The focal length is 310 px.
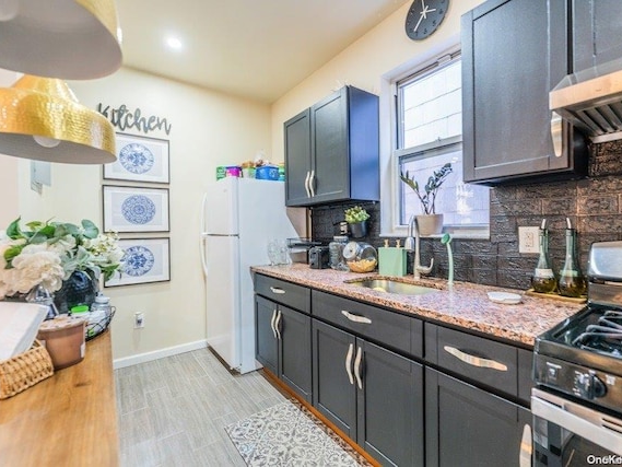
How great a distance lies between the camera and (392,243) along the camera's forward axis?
2.30 m

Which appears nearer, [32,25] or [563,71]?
[32,25]

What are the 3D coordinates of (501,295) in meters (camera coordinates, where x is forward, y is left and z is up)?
(1.34, -0.82, -0.27)

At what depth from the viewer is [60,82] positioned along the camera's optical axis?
909mm

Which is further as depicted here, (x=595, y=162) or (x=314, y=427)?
(x=314, y=427)

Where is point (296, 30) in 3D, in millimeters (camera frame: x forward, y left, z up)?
(2342, 105, 1517)

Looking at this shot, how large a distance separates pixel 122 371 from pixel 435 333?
2.75 m

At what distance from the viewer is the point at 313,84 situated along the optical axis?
3013mm

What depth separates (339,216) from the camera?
2.77 m

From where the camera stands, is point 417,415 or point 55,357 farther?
point 417,415

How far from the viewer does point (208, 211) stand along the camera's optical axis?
10.00ft

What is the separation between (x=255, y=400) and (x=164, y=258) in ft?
5.16

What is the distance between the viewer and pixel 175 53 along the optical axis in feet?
8.51

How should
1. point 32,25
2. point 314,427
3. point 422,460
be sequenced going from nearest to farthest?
point 32,25 → point 422,460 → point 314,427

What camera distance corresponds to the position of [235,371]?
2.72m

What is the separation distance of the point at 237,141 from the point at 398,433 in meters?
3.03

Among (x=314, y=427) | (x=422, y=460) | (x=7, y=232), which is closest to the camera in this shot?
(x=7, y=232)

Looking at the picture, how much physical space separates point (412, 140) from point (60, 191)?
2.80 meters

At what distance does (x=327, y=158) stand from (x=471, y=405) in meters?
1.79

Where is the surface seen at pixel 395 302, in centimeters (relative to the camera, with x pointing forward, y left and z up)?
(138, -37, -30)

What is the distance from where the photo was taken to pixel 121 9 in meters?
2.07

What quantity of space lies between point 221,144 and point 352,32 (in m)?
1.68

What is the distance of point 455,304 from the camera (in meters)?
1.31
